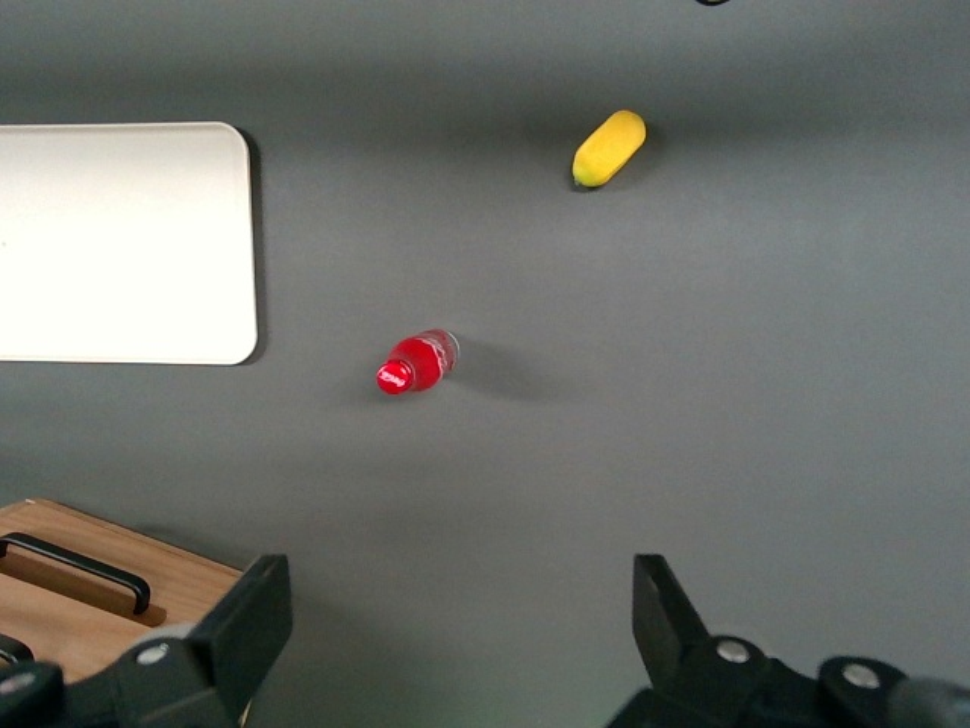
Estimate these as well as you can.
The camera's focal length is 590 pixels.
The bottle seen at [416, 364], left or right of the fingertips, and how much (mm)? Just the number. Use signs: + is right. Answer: -58
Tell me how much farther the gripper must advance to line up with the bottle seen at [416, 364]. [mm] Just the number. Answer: 353
